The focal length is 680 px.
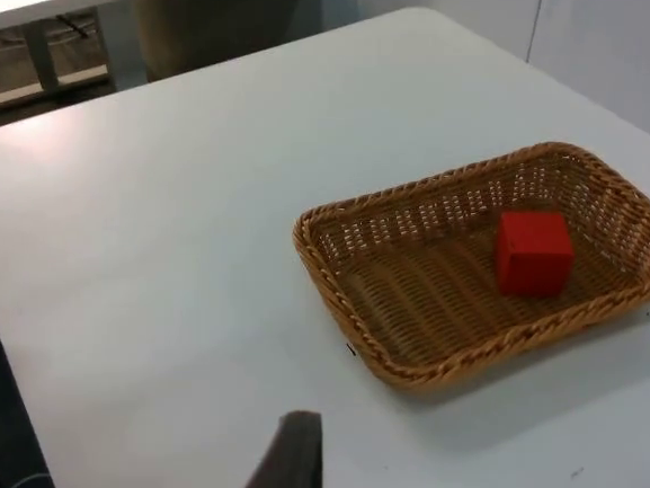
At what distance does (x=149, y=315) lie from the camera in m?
0.573

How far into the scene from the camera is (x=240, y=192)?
27.30 inches

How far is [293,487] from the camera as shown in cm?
8.5

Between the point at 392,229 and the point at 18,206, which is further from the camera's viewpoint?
the point at 18,206

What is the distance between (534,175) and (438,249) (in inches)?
4.59

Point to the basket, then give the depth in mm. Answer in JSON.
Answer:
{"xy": [335, 300], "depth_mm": 502}

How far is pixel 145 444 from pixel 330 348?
0.158 metres

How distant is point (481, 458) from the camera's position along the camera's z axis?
1.567 feet

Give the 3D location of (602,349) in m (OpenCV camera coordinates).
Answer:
(0.220, 0.084, 0.549)

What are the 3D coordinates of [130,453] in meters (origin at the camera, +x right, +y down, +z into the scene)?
(-0.137, 0.148, 0.478)

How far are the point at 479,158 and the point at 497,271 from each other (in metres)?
0.199

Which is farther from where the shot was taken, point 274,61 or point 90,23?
point 90,23

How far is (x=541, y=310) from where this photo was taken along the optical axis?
56.0 cm

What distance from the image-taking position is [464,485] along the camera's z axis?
46.3cm

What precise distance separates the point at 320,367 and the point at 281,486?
453 mm

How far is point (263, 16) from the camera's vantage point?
133.3 cm

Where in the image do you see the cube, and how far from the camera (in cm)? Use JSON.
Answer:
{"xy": [532, 253], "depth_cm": 53.3}

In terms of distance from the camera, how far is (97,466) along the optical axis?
0.471m

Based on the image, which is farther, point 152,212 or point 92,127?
point 92,127
